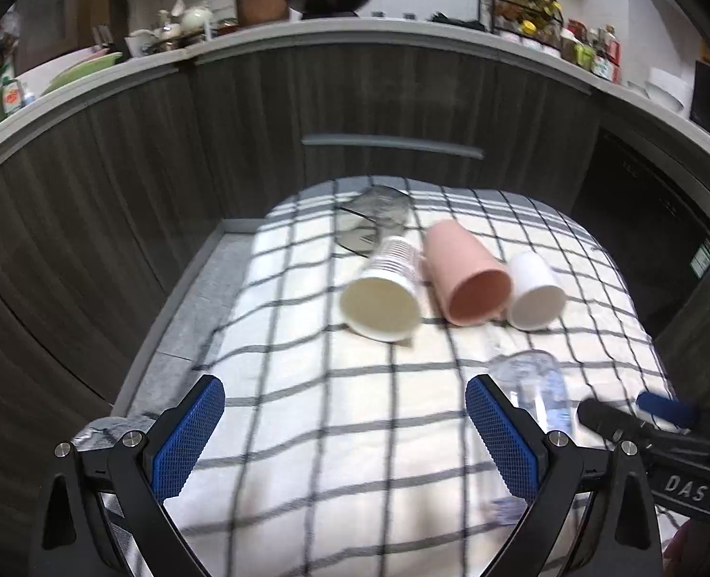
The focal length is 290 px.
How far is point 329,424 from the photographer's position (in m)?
0.216

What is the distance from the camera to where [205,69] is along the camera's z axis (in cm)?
67.0

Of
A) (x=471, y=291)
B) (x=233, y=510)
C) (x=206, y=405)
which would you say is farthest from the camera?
(x=471, y=291)

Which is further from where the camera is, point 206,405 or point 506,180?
point 506,180

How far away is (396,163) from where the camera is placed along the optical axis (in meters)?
0.903

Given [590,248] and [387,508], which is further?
[590,248]

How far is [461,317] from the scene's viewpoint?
0.927 feet

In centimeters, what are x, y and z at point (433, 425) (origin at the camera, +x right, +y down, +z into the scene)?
(6.5, 11.2, 21.5)

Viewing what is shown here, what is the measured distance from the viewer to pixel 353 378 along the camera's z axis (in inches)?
9.69

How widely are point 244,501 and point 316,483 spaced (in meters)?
0.058

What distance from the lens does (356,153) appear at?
89.5 cm

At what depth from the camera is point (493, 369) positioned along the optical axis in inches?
9.74

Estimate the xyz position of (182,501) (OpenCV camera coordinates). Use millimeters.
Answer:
(-133, 166, 153)

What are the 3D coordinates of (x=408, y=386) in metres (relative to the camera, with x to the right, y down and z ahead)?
(0.046, 0.085, 0.241)

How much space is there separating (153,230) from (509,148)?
3.790 ft

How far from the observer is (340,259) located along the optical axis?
0.353 m

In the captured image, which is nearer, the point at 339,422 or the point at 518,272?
the point at 339,422

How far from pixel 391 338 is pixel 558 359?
0.189 metres

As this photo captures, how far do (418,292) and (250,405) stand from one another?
17.3cm

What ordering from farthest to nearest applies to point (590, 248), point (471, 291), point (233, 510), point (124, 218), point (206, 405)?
point (124, 218)
point (590, 248)
point (471, 291)
point (233, 510)
point (206, 405)

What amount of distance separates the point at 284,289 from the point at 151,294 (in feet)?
2.249

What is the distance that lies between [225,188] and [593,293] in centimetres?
117.4

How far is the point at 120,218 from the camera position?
22.45 inches
